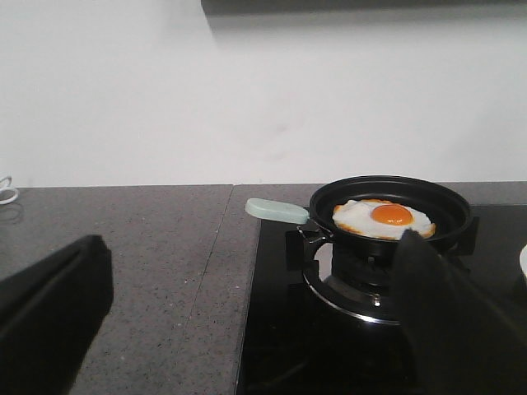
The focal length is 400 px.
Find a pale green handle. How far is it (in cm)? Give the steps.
Position in the image: (262, 209)
Edge pixels: (245, 206), (308, 216)
Size in the image = sqrt((308 - 245)**2 + (216 - 206)**2) = 64 px
Physical size ~ 6.4 cm
Depth = focal length * physical size / size in the image = 400 * 6.4 / 64 = 40.0 cm
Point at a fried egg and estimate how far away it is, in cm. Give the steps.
Position in the image: (375, 218)
Edge pixels: (334, 214), (434, 225)
Size in the image = sqrt((434 - 334)**2 + (225 - 214)**2) = 101 px
Physical size ~ 10.7 cm
Depth = focal length * physical size / size in the image = 400 * 10.7 / 101 = 42.4 cm
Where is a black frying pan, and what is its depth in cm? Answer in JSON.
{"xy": [445, 206], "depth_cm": 46.5}
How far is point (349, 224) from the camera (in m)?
0.44
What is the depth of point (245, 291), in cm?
45.6
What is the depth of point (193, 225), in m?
0.61
